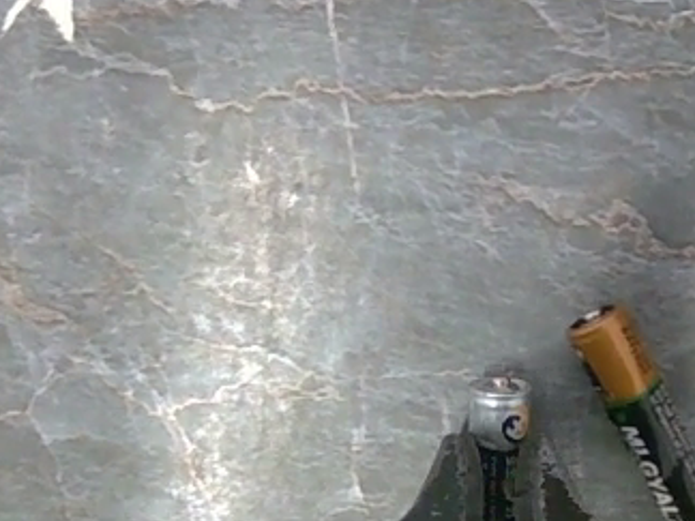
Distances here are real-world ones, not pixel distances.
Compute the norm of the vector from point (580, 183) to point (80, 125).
7.9 cm
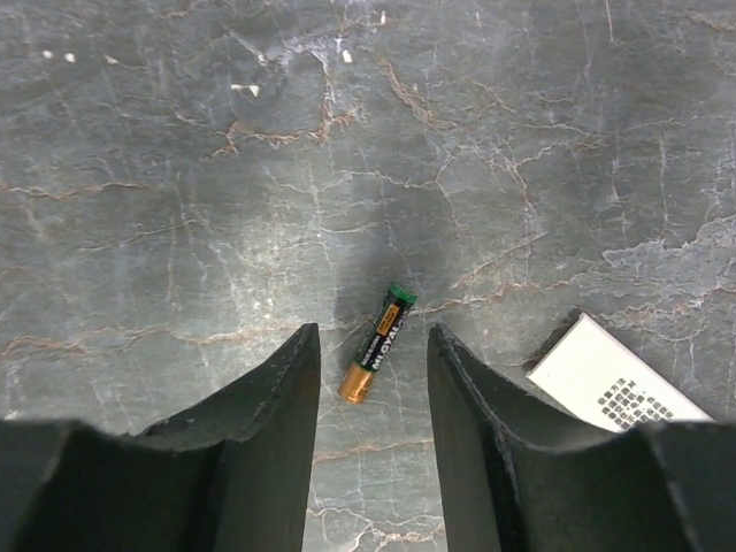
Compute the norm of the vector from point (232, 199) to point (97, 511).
13.9 cm
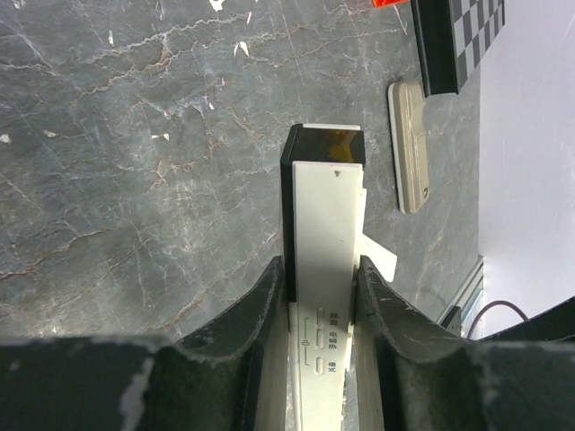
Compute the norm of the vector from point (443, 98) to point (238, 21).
36.8 cm
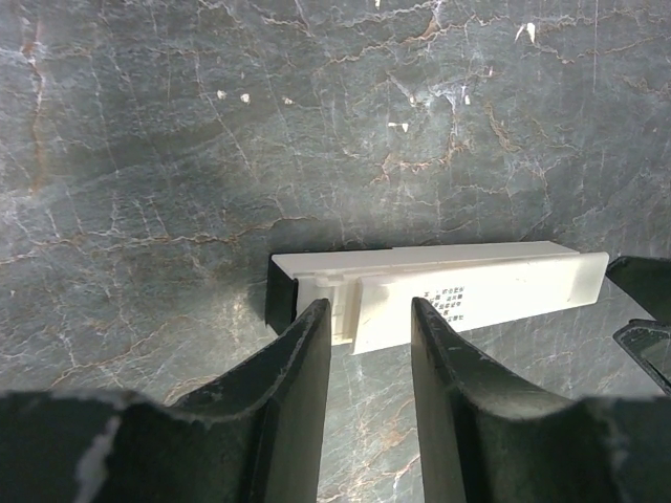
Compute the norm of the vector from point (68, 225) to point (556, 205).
21.0 cm
